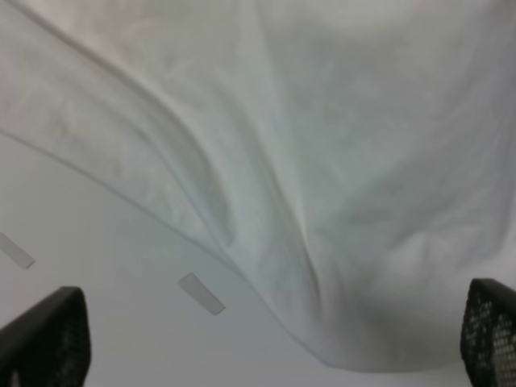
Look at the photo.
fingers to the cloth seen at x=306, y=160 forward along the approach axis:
125 mm
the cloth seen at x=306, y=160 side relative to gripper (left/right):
right
